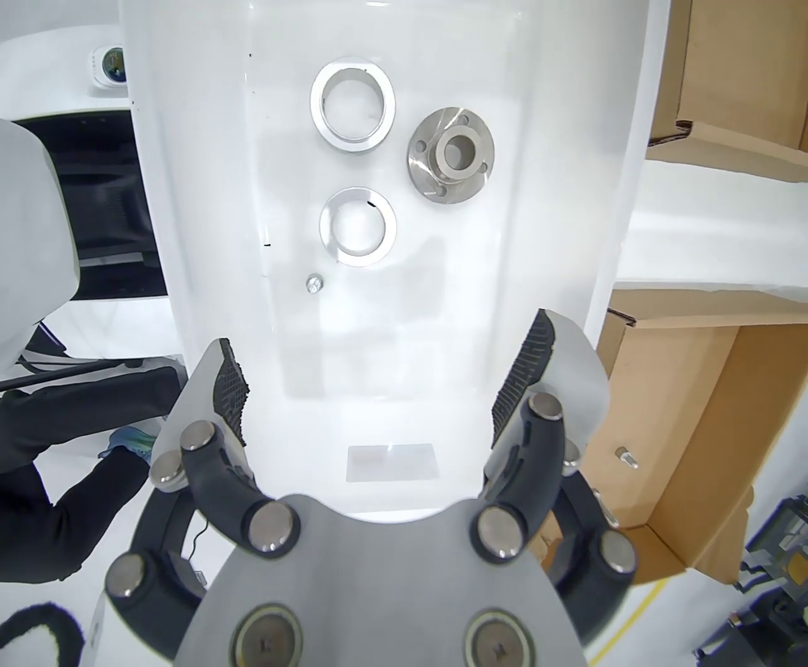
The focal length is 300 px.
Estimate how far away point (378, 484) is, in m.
0.19
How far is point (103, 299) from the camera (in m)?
0.54
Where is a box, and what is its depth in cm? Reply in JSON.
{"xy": [708, 374], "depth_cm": 28.2}
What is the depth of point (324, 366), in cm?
24.9
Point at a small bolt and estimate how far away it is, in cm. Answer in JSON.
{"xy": [315, 281], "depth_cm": 21.6}
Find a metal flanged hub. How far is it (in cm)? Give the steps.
Location: (450, 151)
Edges: (408, 155), (493, 155)
Size in pixels = 493 - 408 = 85 px
Real size: about 5.6 cm
Distance = focal length * real size / size in pixels = 300 * 5.6 / 85 = 19.8 cm
